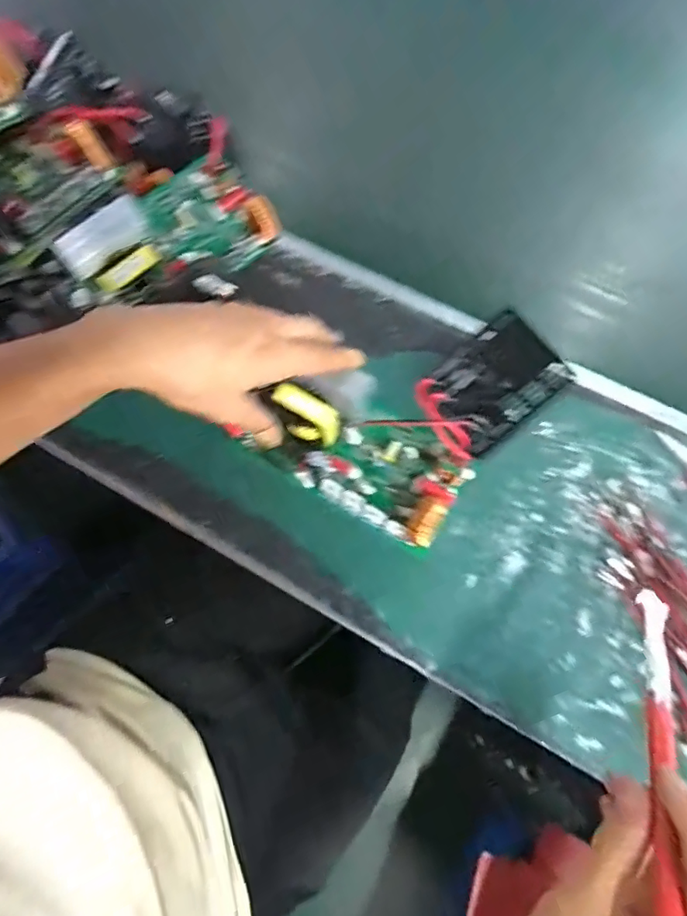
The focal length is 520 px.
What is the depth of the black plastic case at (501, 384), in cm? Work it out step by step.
Edges: (444, 417), (539, 335)
Real size ≈ 9.5 cm
Apparent size = sqrt((539 - 444)^2 + (417 - 335)^2) = 125 px
Depth = focal length * real size / apparent size = 520 * 9.5 / 125 = 39.5 cm
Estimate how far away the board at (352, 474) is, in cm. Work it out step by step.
Edges: (269, 459), (472, 459)
Real size ≈ 16.2 cm
Apparent size = 472 - 269 = 203 px
Depth = focal length * real size / apparent size = 520 * 16.2 / 203 = 41.5 cm
